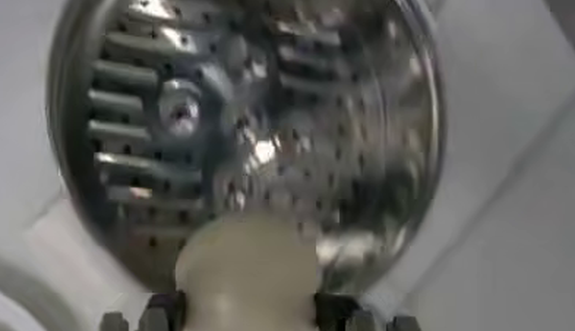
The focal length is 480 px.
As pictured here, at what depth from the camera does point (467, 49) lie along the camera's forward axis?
0.665m

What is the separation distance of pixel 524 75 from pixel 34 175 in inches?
25.22

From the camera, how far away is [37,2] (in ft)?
1.509

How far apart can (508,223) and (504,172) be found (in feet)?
0.231

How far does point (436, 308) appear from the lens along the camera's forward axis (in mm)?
640

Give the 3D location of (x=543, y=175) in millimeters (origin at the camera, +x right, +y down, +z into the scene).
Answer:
(355, 15, 718)

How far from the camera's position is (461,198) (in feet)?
2.164

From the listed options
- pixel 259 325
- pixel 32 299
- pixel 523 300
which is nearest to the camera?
pixel 259 325

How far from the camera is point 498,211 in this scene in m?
0.683

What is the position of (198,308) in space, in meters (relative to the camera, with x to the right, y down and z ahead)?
(-0.042, 0.067, 0.218)

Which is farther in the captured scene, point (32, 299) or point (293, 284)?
point (32, 299)

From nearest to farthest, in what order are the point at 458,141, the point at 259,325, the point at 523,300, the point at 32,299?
1. the point at 259,325
2. the point at 32,299
3. the point at 523,300
4. the point at 458,141

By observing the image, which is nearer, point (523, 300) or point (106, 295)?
point (106, 295)

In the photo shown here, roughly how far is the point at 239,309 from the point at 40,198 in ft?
1.066

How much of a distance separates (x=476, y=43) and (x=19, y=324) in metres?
0.640

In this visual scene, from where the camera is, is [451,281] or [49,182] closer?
[49,182]

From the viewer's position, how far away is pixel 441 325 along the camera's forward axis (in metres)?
0.621

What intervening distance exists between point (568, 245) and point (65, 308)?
602mm

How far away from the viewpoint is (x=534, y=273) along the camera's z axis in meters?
0.622

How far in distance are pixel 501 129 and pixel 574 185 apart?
0.512 ft

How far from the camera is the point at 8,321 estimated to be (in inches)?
16.46

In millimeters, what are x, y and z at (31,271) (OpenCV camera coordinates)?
(-254, 105, 444)

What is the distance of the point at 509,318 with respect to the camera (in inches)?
22.61
